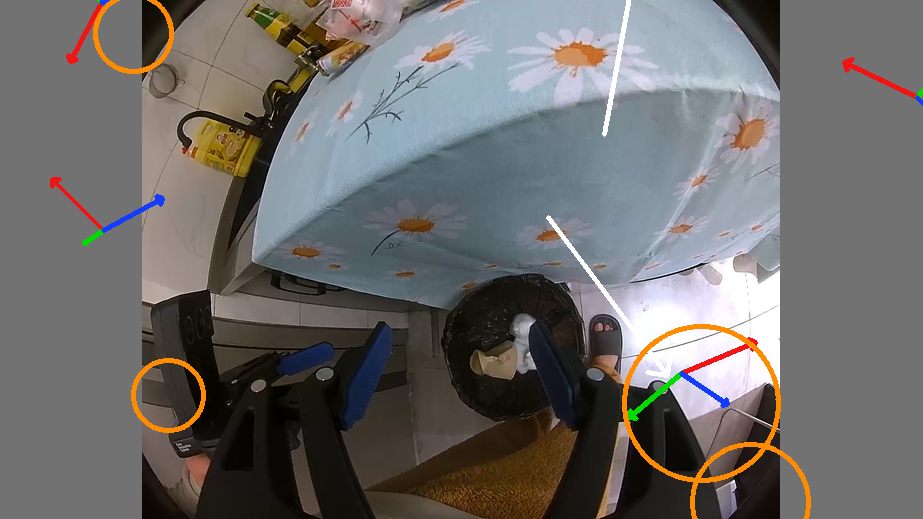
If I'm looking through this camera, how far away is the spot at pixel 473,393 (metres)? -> 0.404
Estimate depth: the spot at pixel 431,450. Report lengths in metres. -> 0.952
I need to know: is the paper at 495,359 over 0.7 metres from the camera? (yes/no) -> No
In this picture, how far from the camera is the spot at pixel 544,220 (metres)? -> 0.145
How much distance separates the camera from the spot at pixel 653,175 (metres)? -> 0.086
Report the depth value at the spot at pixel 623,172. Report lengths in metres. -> 0.089
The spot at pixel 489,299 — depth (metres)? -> 0.438
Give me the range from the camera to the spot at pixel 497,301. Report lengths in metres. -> 0.445
